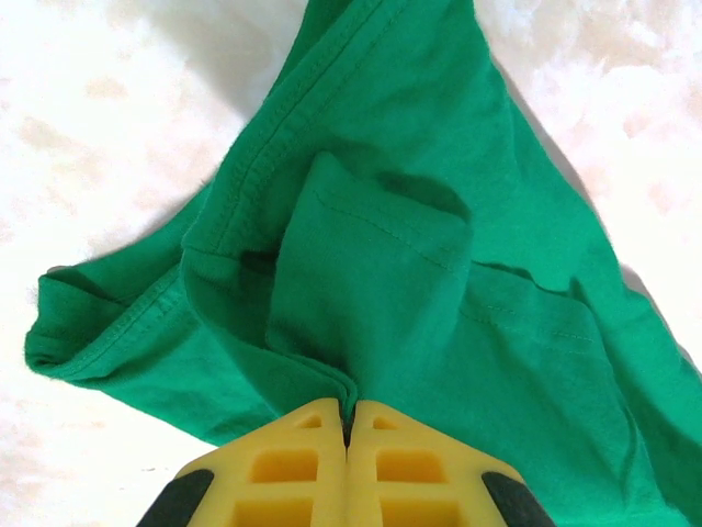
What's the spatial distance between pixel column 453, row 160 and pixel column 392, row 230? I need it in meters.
About 0.043 meters, straight-line.

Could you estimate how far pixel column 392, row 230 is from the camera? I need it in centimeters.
Its depth is about 15.9 centimeters.

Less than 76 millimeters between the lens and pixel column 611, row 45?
no

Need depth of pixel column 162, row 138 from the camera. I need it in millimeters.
Somewhere near 154 millimeters.

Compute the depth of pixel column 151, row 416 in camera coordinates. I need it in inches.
The depth is 7.5 inches.

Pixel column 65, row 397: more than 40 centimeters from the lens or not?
no

